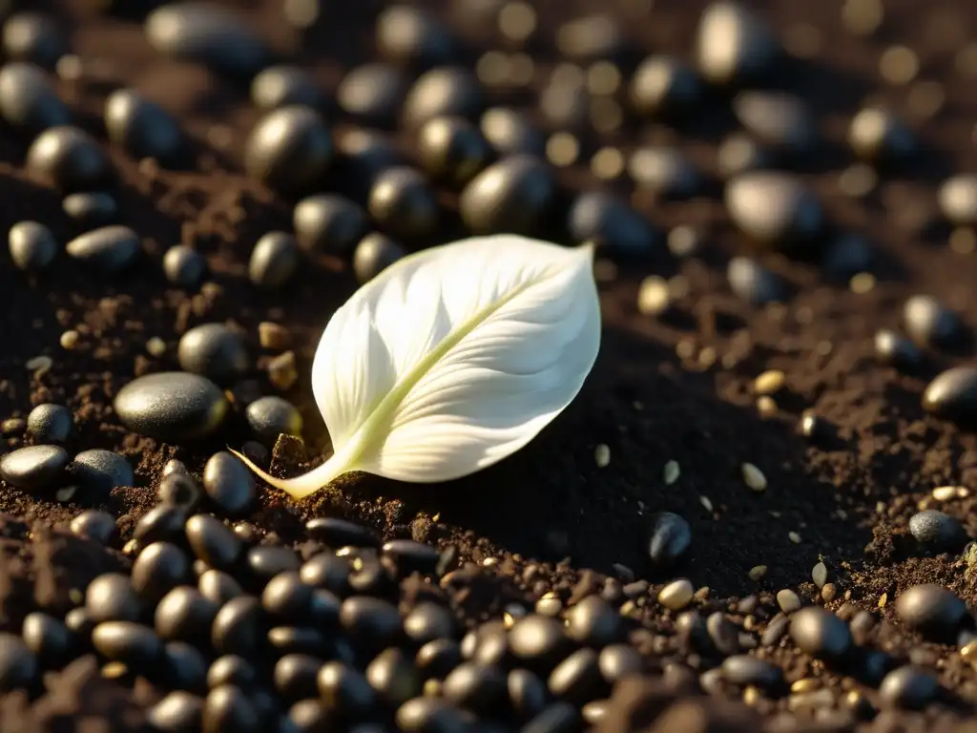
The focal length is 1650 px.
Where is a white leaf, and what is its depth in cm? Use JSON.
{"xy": [452, 361], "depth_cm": 21.2}
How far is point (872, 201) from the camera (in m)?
0.272
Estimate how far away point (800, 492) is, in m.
0.224
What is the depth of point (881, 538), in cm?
21.8
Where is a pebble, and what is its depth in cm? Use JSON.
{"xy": [172, 406], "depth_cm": 21.5}
